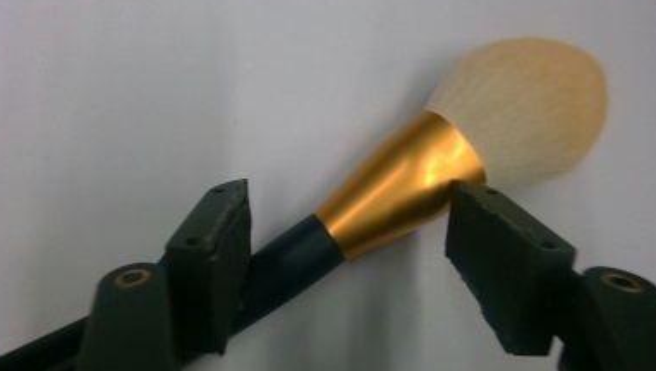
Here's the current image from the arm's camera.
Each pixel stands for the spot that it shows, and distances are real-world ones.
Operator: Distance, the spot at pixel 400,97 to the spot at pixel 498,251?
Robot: Roughly 2.9 in in a straight line.
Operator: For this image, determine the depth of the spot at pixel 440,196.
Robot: About 3.6 in from the camera.
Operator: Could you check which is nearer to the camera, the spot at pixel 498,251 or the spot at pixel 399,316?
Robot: It looks like the spot at pixel 498,251 is nearer.
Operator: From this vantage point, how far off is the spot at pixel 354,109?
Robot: Roughly 5.2 in from the viewpoint.
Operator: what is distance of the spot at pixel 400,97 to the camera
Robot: Roughly 5.2 in from the viewpoint.
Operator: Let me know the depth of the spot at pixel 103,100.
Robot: Roughly 4.9 in from the viewpoint.
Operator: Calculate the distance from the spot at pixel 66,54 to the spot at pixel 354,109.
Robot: About 4.0 in.
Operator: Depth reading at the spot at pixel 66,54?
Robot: It's roughly 4.9 in from the lens.
